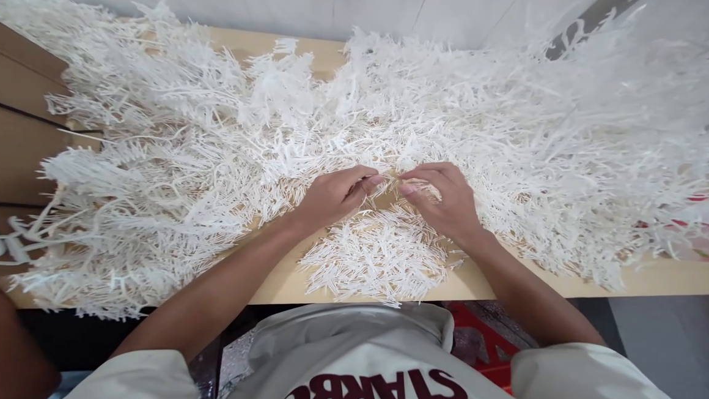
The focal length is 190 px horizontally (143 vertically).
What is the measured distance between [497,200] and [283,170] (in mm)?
340

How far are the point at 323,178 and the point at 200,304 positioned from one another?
21.3cm

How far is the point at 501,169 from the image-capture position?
315mm

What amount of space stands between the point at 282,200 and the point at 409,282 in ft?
0.779

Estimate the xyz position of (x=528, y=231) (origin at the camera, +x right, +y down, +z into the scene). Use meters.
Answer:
(0.274, 0.067, 0.304)

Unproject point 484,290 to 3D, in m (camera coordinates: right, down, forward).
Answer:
(0.195, 0.180, 0.288)

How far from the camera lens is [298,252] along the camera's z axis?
0.274 m

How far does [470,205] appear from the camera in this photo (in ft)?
0.727

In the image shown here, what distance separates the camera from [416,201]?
223 millimetres

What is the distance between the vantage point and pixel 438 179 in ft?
0.728

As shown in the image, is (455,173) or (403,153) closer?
(455,173)

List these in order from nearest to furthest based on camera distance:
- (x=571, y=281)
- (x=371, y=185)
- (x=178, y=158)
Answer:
1. (x=371, y=185)
2. (x=178, y=158)
3. (x=571, y=281)

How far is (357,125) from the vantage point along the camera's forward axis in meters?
0.315

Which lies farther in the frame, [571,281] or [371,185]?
[571,281]

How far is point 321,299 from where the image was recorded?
0.259 metres

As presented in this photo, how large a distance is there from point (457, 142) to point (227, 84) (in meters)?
0.344

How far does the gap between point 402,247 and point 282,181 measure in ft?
0.722

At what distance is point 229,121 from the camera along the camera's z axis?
0.277 metres

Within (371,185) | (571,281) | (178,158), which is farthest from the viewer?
(571,281)

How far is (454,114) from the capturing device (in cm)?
31.8

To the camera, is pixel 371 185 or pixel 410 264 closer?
pixel 371 185

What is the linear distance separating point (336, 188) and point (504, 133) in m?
0.274

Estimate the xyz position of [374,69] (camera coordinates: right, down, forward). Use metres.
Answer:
(0.036, -0.311, 0.355)
